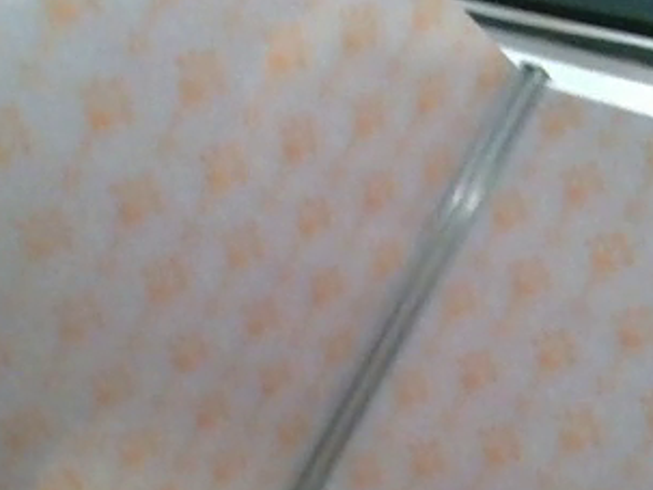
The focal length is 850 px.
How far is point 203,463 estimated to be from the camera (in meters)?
0.964

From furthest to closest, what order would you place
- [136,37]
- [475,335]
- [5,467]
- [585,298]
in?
[475,335], [585,298], [5,467], [136,37]

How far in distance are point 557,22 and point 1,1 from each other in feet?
11.065

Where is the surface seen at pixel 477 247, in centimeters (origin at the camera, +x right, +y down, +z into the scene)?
(18.3, 0.5, 104.8)

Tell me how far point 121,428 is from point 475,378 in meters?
0.412

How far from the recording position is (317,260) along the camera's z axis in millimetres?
963

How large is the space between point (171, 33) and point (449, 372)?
51.6cm

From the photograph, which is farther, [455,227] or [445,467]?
[455,227]

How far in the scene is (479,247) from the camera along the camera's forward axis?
1.046 metres

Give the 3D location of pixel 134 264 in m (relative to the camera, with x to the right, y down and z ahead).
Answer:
(-0.182, 0.019, 0.801)

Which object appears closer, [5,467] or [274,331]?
[5,467]

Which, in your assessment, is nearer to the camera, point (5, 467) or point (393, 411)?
point (5, 467)

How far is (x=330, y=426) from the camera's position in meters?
1.072

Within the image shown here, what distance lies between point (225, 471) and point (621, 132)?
0.598m

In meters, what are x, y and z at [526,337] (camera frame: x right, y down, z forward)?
(0.228, 0.107, 0.971)

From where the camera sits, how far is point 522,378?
0.960 metres

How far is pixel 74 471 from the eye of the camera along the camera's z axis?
84.0 cm

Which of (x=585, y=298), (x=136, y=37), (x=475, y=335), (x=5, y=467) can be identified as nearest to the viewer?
(x=136, y=37)

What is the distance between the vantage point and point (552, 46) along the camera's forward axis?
3.748m

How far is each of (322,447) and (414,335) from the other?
18.6 cm

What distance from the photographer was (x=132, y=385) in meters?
0.853

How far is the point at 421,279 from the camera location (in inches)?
41.85

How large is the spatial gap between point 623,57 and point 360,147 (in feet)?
9.519
